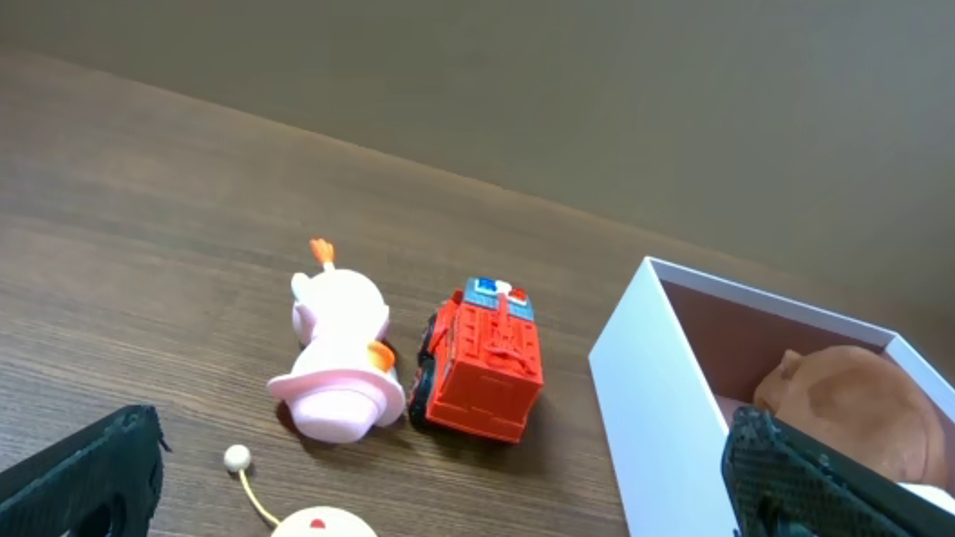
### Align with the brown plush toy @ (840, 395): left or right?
right

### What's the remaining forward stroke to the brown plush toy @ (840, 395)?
approximately 0.199 m

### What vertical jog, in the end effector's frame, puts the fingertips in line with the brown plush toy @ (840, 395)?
0.172 m down

